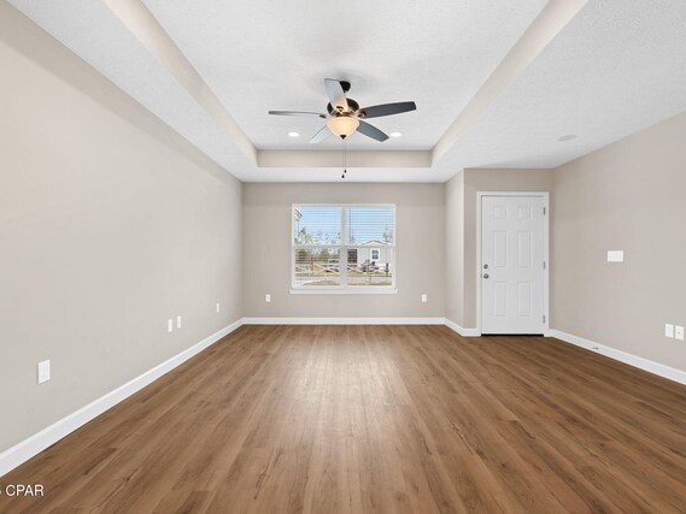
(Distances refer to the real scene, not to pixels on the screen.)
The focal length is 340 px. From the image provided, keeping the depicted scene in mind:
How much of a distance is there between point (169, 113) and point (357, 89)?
5.98 ft

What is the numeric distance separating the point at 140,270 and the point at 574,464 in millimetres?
3487

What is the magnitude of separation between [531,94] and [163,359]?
4.21 meters

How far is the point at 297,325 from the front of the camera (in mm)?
6003

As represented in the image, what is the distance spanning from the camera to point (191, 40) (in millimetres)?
2579

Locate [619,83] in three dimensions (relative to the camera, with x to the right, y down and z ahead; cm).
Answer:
(217, -136, 268)

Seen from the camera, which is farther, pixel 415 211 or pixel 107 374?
pixel 415 211

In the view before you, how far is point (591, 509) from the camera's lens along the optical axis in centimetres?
156

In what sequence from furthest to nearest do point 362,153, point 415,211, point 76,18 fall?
point 415,211 → point 362,153 → point 76,18

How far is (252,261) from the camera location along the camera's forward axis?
20.1 feet

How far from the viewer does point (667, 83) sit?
267 centimetres

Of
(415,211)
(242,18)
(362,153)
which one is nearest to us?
(242,18)

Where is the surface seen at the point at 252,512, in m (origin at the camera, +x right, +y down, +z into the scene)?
(-0.41, 1.15, 1.54)

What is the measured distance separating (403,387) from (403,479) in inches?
52.9

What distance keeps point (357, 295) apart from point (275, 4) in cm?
463

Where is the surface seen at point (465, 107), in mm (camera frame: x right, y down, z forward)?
(1331, -1621, 3698)

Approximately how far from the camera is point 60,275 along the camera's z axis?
7.20 ft

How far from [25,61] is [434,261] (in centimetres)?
555

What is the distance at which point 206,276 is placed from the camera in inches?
179

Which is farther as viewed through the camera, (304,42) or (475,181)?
(475,181)

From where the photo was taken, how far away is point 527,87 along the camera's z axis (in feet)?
8.99

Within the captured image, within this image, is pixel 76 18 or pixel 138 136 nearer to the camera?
pixel 76 18

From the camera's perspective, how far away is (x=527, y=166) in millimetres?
5091
